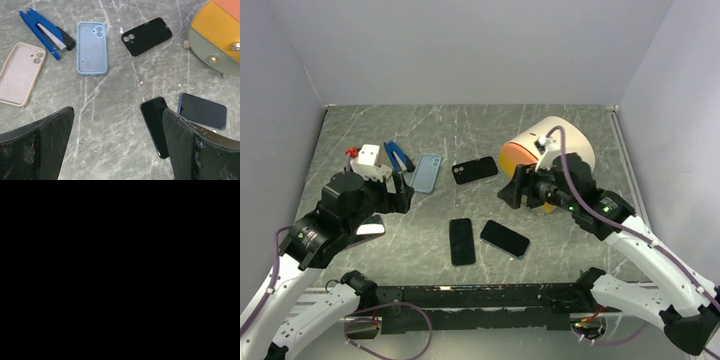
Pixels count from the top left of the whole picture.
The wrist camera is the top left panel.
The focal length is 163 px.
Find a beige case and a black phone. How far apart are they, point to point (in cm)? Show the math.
Beige case: pixel (18, 73), depth ~ 38.4 cm
Black phone: pixel (156, 125), depth ~ 41.1 cm
Offset in the image plane ~ 35.9 cm
Depth offset = 41.1 - 38.4 = 2.7 cm
Distance = sqrt(offset in the image plane**2 + depth offset**2) = sqrt(35.9**2 + 2.7**2) = 36.0 cm
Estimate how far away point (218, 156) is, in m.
0.060
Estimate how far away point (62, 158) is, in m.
0.125
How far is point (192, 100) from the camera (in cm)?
44.8
